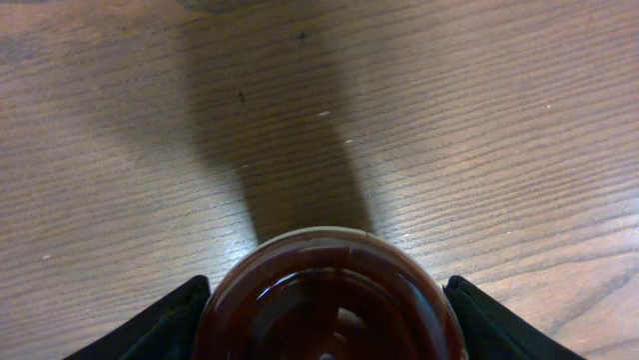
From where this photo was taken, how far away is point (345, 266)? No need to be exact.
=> Roughly 78 millimetres.
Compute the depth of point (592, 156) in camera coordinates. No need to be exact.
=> Roughly 177 millimetres.
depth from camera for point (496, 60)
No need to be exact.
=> Roughly 159 millimetres.
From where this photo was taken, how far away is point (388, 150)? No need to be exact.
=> Roughly 161 millimetres.
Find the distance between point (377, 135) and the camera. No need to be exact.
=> Roughly 159 millimetres.
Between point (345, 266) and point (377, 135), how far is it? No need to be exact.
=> Roughly 94 millimetres.
